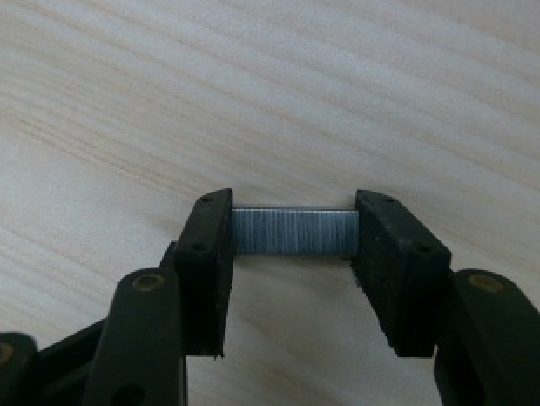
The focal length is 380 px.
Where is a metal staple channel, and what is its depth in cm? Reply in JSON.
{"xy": [277, 230], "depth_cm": 8.9}
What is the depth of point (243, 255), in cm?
11.1
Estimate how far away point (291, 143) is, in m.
0.110
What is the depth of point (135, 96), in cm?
11.0
